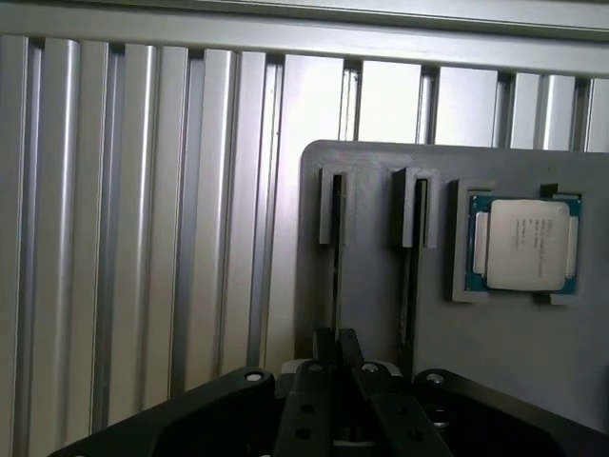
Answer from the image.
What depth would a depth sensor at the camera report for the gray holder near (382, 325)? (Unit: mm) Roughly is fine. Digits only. 182
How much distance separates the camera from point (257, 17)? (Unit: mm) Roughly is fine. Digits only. 188
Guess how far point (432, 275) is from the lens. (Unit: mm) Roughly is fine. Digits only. 182
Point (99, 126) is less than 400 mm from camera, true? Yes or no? Yes
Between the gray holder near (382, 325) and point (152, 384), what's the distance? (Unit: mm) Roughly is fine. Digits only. 119
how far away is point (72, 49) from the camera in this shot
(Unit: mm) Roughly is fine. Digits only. 184
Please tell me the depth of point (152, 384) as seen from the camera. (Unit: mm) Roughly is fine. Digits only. 188
